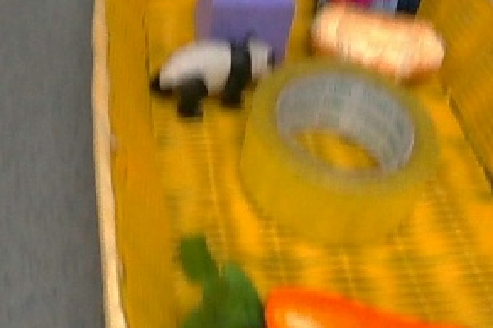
Want the tape closer to the image centre? Push it from which side, left or right?

Right

To set a sponge in the same half of the image as the tape, should the robot put it in the right or left half?

Right

